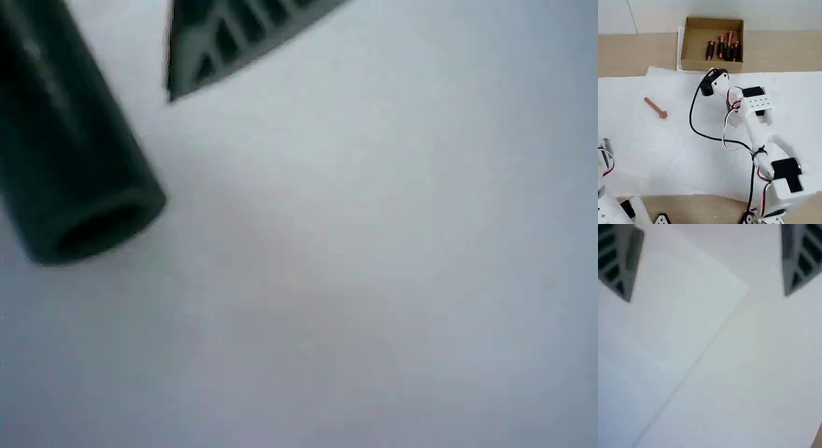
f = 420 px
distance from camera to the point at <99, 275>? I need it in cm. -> 15.4cm.
